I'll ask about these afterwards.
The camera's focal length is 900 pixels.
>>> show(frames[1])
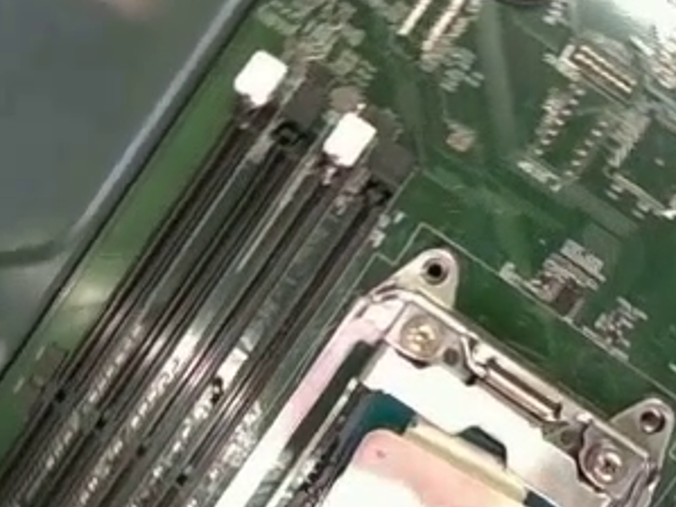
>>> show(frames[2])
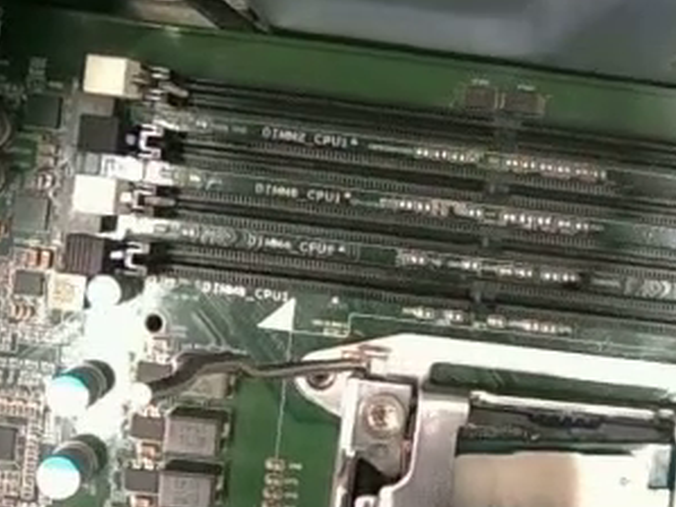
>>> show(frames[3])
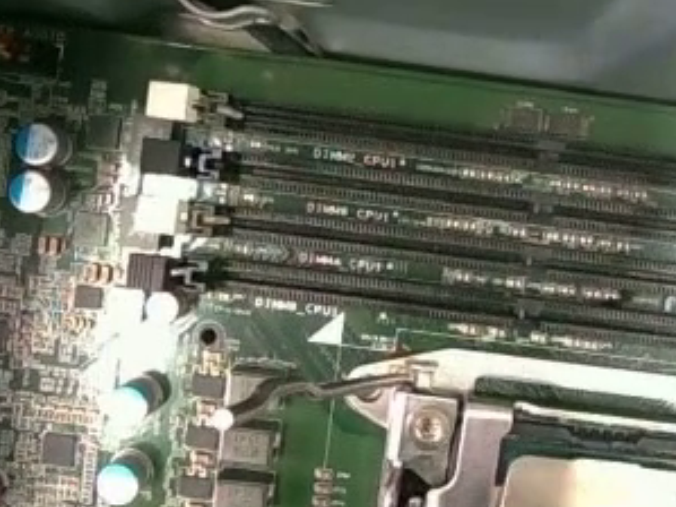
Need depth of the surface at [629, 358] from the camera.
17.3 centimeters
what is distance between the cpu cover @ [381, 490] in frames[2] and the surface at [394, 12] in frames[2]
8.9 centimeters
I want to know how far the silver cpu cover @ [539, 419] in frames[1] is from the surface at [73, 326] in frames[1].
9.9 centimeters
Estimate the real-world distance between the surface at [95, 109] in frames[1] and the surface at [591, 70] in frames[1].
9.9 centimeters
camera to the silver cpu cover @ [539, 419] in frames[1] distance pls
18.4 centimeters
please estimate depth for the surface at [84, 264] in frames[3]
17.9 centimeters
